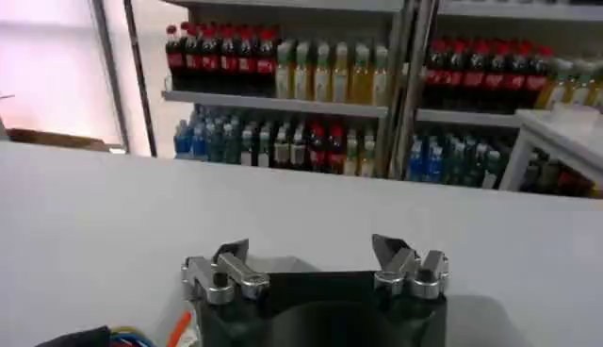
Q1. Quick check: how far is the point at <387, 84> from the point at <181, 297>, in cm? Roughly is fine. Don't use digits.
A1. one hundred seven centimetres

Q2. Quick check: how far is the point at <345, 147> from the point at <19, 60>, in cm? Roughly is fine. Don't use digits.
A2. two hundred fourteen centimetres

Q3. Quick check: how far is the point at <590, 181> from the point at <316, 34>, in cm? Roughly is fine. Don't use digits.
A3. one hundred twenty-six centimetres

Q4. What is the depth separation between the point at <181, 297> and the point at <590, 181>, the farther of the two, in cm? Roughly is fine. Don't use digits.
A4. ninety-three centimetres

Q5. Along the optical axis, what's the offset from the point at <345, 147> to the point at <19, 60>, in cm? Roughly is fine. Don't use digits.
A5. sixty-five centimetres

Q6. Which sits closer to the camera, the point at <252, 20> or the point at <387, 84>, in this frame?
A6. the point at <387, 84>

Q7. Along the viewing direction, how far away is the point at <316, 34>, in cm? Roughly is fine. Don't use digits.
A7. one hundred forty centimetres

